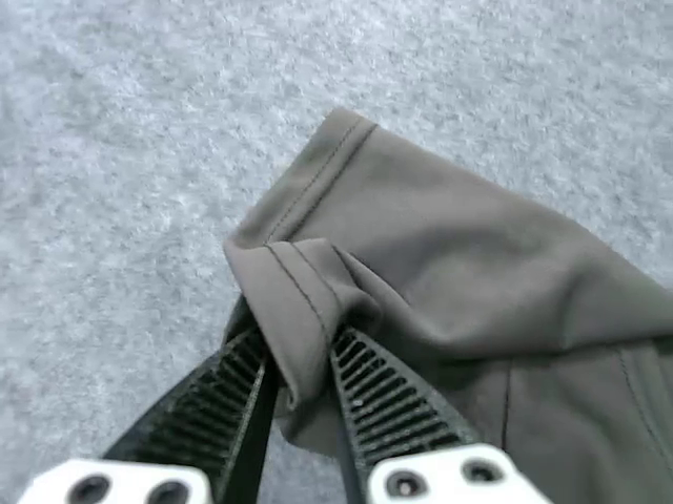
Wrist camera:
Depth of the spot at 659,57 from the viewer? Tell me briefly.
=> The camera is 23.5 cm from the spot at 659,57.
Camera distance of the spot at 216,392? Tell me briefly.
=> 9.8 cm or so.
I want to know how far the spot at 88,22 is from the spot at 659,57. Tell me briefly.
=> Close to 27.2 cm.
